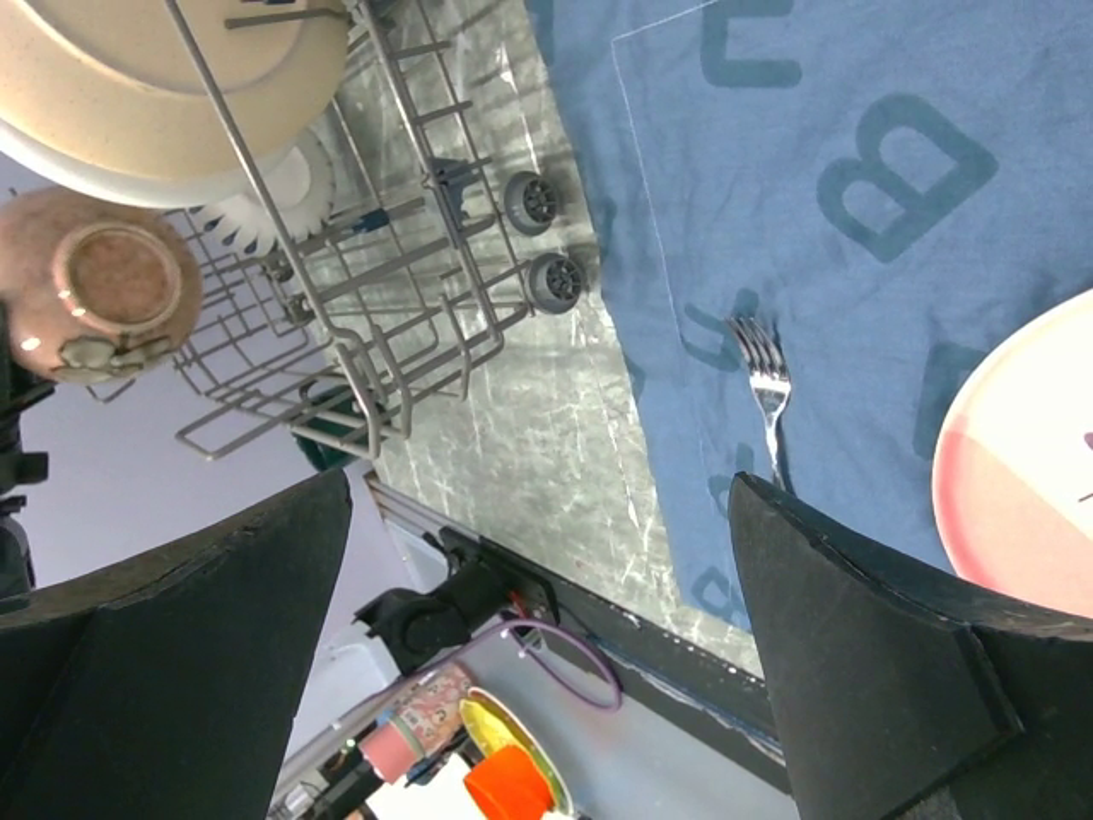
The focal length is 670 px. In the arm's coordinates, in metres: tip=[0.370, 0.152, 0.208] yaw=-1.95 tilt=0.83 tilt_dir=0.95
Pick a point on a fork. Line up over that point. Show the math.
Fork: at (769, 374)
Going straight down, the gripper lands at: (916, 234)
Error right in the picture ~ -0.044 m
Error up in the picture ~ -0.090 m
Picture right, in the arm's axes = (cos(yaw), sin(yaw)) = (cos(-1.95), sin(-1.95)) = (-0.370, -0.929)
Picture up, in the arm's axes = (-sin(yaw), cos(yaw)) = (0.929, -0.370)
Move = error right * picture right + error up * picture up = -0.044 * (-0.370, -0.929) + (-0.090) * (0.929, -0.370) = (-0.067, 0.074) m
Target = tip + move = (0.370, 0.152) + (-0.067, 0.074) = (0.303, 0.226) m
Distance to move = sqrt((-0.067)**2 + 0.074**2) = 0.100 m
Lined up before the move (within 0.02 m)? 0.100 >= 0.02, so no
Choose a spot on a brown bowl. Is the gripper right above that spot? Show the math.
Brown bowl: at (99, 281)
Going straight down, the gripper lands at: (916, 234)
Error right in the picture ~ -0.366 m
Error up in the picture ~ -0.086 m
Picture right, in the arm's axes = (cos(yaw), sin(yaw)) = (cos(-1.95), sin(-1.95)) = (-0.370, -0.929)
Picture up, in the arm's axes = (-sin(yaw), cos(yaw)) = (0.929, -0.370)
Move = error right * picture right + error up * picture up = -0.366 * (-0.370, -0.929) + (-0.086) * (0.929, -0.370) = (0.056, 0.372) m
Target = tip + move = (0.370, 0.152) + (0.056, 0.372) = (0.426, 0.524) m
Distance to move = sqrt(0.056**2 + 0.372**2) = 0.376 m
Lined up (within 0.02 m)? 0.376 >= 0.02, so no
